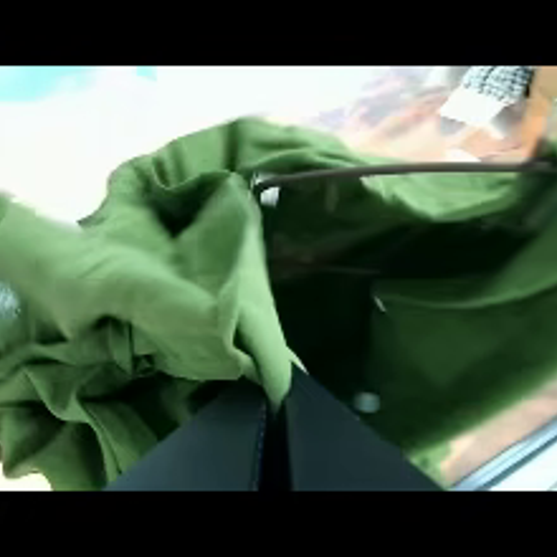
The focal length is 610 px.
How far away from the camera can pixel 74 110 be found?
688 mm

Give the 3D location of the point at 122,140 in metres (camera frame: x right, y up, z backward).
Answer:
(-0.181, 0.160, -0.703)

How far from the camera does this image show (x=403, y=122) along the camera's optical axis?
950mm

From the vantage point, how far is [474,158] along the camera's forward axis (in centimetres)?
99.3

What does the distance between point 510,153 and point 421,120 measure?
0.168m

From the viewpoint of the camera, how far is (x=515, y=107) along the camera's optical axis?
1043 millimetres

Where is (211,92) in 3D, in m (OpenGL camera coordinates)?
(-0.088, 0.244, -0.798)

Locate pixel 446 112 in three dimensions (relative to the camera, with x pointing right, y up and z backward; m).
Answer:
(0.274, 0.271, -1.005)

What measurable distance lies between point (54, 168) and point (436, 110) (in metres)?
0.626

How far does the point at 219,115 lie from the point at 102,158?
178 millimetres

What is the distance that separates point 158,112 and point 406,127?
40.1cm

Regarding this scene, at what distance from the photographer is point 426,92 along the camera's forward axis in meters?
1.004

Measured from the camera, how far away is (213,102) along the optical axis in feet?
2.602

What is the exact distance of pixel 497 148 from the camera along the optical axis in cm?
101.8

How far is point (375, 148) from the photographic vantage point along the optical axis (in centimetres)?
90.0

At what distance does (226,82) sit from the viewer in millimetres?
817

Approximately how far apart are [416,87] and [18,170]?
25.54 inches

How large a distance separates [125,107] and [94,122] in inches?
1.87
